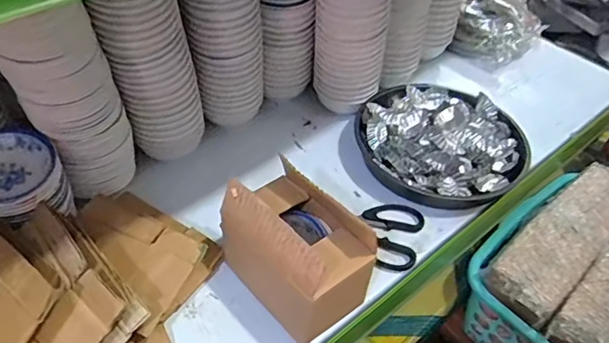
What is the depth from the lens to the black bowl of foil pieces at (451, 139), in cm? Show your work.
Edge pixels: (357, 145), (528, 145)
Physical size parallel to the image plane ~ 21.6 cm
Apparent size = 528 - 357 = 171 px
Focal length ~ 490 px
Depth = focal length * physical size / apparent size = 490 * 21.6 / 171 = 61.9 cm
